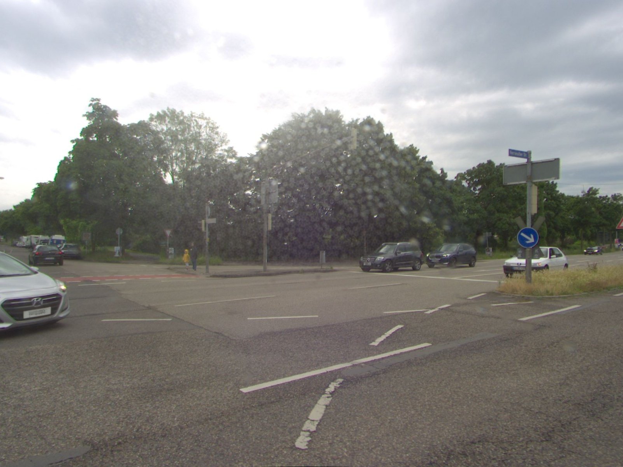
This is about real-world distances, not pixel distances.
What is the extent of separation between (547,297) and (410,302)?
13.4 ft

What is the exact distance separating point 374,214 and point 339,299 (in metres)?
25.0

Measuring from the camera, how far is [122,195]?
33893 millimetres

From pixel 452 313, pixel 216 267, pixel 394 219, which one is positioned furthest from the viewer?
pixel 394 219

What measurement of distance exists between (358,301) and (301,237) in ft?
91.3

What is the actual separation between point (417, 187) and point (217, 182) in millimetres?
20310

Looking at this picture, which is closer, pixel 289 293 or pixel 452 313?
pixel 452 313

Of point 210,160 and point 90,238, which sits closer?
point 210,160

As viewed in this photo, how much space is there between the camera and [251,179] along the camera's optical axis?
3860cm

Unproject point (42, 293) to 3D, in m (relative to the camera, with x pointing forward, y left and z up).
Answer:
(6.55, 4.67, -1.01)

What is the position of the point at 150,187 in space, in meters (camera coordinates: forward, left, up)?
(36.16, 15.28, 4.21)

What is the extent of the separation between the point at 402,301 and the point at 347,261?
2505 centimetres

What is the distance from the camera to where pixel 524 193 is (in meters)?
53.4

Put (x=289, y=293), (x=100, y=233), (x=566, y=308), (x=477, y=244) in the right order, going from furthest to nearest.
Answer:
(x=477, y=244), (x=100, y=233), (x=289, y=293), (x=566, y=308)

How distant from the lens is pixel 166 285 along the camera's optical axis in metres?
14.2

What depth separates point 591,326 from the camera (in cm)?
712

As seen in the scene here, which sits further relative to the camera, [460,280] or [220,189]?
[220,189]

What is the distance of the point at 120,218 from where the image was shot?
38020 millimetres

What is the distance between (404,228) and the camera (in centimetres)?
4415

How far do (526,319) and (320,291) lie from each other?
6242mm

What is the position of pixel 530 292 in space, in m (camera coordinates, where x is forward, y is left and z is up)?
(11.17, -6.37, -1.64)

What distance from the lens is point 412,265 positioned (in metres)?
22.7

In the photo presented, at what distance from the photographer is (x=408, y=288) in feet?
44.6
